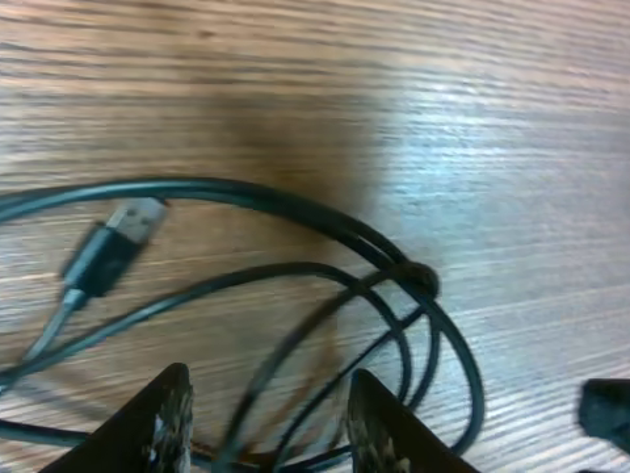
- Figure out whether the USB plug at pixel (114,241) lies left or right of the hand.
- left
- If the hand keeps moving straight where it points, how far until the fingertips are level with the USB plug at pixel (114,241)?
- 3.2 cm
